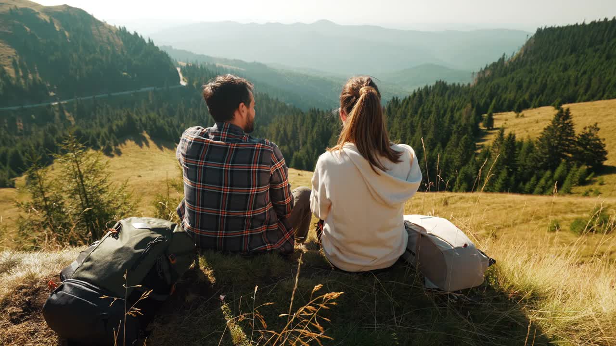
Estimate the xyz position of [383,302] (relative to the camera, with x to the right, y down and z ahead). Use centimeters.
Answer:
(82, 142, 302)

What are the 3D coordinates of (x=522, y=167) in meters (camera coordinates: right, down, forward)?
(39.96, -1.03, 51.59)

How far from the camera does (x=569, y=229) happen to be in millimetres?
16547

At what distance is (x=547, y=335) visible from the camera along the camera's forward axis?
260 cm

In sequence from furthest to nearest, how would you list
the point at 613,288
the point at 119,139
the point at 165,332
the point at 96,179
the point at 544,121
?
the point at 119,139 > the point at 544,121 > the point at 96,179 > the point at 613,288 > the point at 165,332

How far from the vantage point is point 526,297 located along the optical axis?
121 inches

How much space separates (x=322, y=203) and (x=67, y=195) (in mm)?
17355

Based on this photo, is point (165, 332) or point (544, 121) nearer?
point (165, 332)

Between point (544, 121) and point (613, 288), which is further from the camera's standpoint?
point (544, 121)

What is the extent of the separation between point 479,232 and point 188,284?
4369 millimetres

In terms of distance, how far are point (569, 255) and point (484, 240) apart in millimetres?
1028

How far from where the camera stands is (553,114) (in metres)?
69.3

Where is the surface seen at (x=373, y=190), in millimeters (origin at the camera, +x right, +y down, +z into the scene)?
(677, 181, 2854)

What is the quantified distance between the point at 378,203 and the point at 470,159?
208ft

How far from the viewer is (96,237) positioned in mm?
6254

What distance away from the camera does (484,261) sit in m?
2.96

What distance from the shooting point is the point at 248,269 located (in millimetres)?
3340

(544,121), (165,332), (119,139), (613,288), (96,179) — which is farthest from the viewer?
(119,139)

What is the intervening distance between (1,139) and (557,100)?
509ft

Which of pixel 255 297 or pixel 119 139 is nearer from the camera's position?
pixel 255 297

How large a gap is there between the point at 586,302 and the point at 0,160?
95.3 metres

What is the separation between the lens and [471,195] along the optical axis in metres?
21.3

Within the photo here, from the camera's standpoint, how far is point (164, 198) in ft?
36.8
